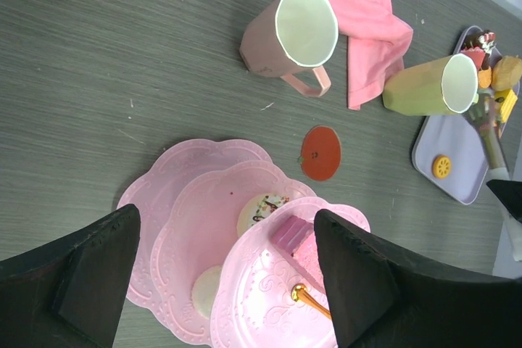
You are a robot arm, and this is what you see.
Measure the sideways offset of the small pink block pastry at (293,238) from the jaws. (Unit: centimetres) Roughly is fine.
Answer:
right 4 cm
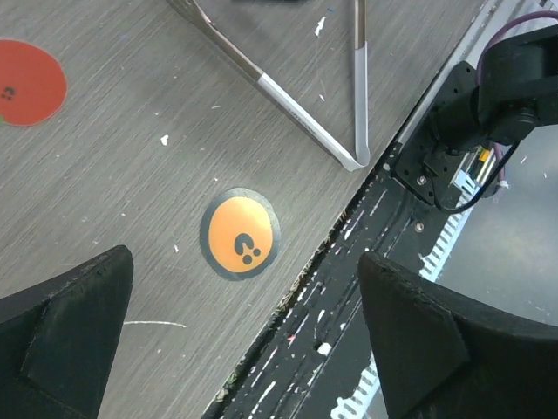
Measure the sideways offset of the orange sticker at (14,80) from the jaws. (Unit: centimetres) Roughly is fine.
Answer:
left 21 cm
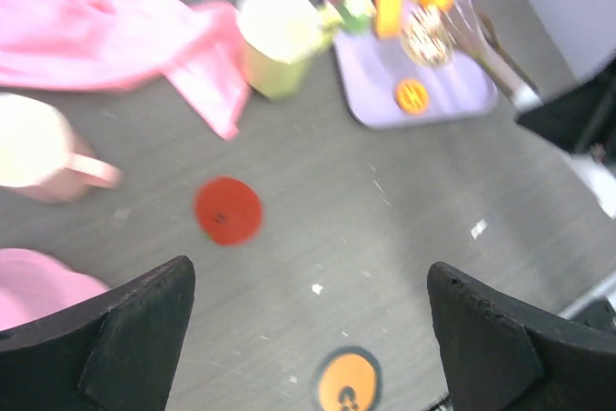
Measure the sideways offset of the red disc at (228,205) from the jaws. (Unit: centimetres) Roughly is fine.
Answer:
left 10 cm
